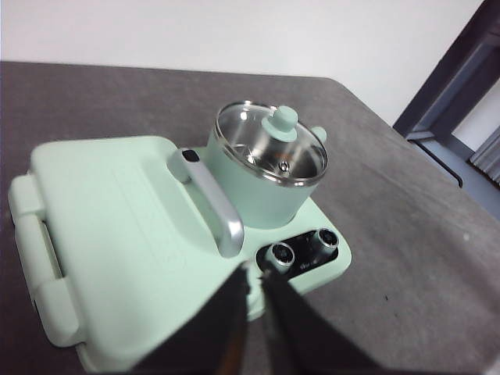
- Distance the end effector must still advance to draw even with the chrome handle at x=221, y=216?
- It's 8.5 in.
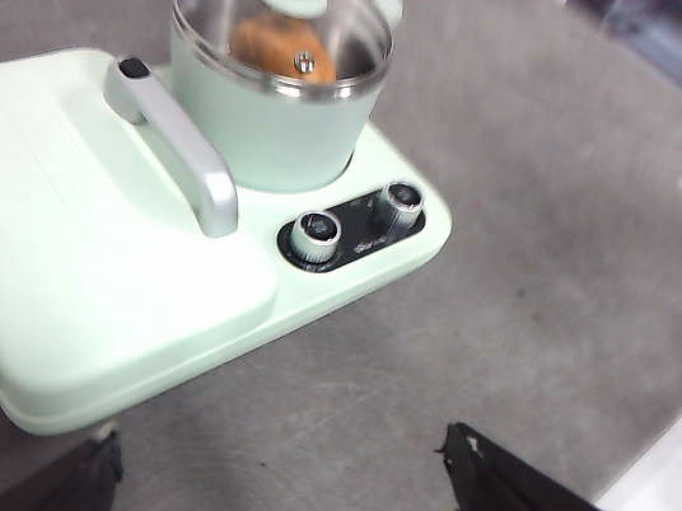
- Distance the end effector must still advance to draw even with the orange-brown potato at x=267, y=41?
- It's 13.2 in.
